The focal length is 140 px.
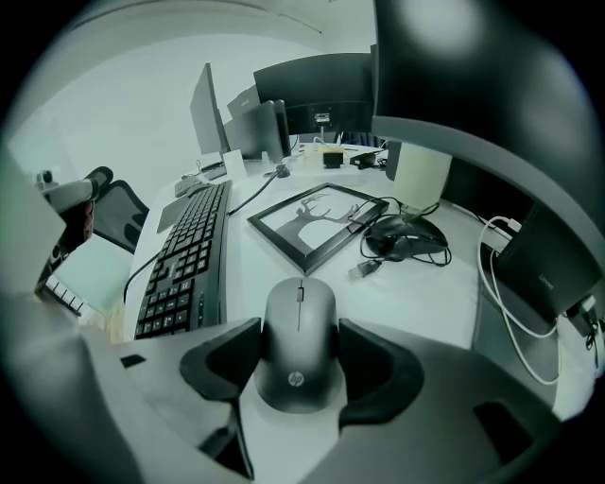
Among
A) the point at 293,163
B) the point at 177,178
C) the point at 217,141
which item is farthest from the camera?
the point at 177,178

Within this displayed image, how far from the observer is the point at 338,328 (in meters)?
0.085

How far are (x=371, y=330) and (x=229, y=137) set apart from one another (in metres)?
1.091

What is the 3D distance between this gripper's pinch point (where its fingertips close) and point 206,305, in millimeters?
86

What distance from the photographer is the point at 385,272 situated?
0.473ft

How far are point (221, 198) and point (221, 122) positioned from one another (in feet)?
1.080

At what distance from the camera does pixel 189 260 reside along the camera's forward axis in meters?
0.157

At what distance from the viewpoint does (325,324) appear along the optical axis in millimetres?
89

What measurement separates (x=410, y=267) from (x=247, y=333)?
17.5cm

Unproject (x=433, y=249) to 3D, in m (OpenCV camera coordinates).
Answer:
(0.161, 0.004, 0.139)

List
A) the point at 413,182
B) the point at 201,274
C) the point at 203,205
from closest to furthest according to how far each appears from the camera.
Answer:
the point at 201,274
the point at 413,182
the point at 203,205

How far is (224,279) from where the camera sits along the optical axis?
0.474ft

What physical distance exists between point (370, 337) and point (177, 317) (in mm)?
163

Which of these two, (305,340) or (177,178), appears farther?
(177,178)

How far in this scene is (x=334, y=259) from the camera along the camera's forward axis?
16.5cm

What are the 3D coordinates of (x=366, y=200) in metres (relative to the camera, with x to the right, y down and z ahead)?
(0.116, -0.082, 0.241)

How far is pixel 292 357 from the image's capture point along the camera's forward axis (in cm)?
7.5

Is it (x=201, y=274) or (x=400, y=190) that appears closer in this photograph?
(x=201, y=274)

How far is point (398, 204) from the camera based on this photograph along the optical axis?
0.218 meters

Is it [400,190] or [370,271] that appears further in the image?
[400,190]

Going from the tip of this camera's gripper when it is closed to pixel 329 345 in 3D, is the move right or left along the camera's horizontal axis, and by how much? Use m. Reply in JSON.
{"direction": "right", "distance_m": 0.025}

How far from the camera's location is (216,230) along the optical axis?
0.649 feet

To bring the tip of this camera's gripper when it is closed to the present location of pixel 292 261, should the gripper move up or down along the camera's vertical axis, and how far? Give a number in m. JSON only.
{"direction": "up", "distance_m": 0.035}

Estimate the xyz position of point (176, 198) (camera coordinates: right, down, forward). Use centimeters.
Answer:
(-53.6, -20.3, 47.0)

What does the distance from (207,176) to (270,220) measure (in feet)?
2.212

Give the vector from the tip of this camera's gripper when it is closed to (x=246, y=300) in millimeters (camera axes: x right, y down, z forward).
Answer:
(-53, 4, 33)

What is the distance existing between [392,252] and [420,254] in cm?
4.7
